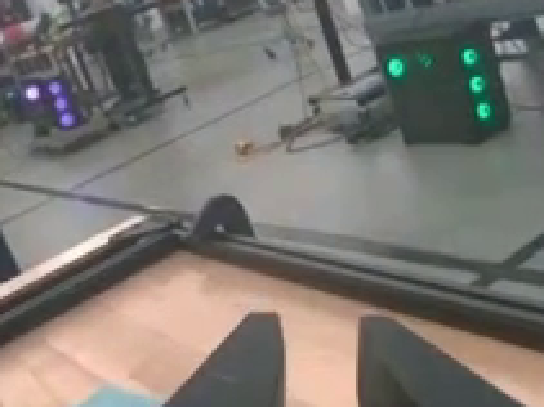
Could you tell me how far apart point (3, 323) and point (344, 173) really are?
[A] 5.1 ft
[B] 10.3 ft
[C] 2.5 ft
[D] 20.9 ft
[B] 10.3 ft

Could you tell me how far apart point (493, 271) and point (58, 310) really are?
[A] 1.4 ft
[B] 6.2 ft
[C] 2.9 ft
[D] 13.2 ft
[B] 6.2 ft

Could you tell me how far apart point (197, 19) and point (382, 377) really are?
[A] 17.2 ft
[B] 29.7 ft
[A] 17.2 ft

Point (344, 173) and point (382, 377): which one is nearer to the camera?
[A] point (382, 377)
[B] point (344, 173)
[A] point (382, 377)

